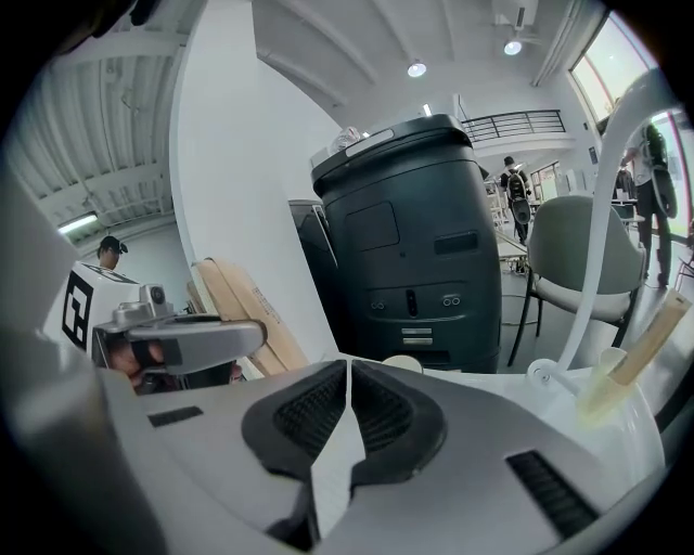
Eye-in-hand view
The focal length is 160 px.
Tell me: the spot at column 440, row 232 or the spot at column 424, row 296, which is nearer the camera?
Answer:
the spot at column 440, row 232
In this photo, does the spot at column 320, row 164 lie less than 7 inches from the point the shot was taken from?
Answer:
no
What's the as-the-crow-flies distance from the spot at column 440, row 232 to the spot at column 305, row 242? Roughly is fine.
Answer:
roughly 23 inches
Which is further off, the spot at column 305, row 242 or the spot at column 397, row 183?
Answer:
the spot at column 305, row 242
Checking: how far is the spot at column 499, row 320 from my camera right now? Roughly is fine.
Answer:
roughly 16 inches
Give an estimate of the distance between the spot at column 424, row 296 and the spot at column 499, row 320. Roughly is fine.
Answer:
roughly 11 inches
Please report the distance between the lens and the spot at column 433, row 201. Roughly is fine.
Answer:
roughly 14 inches
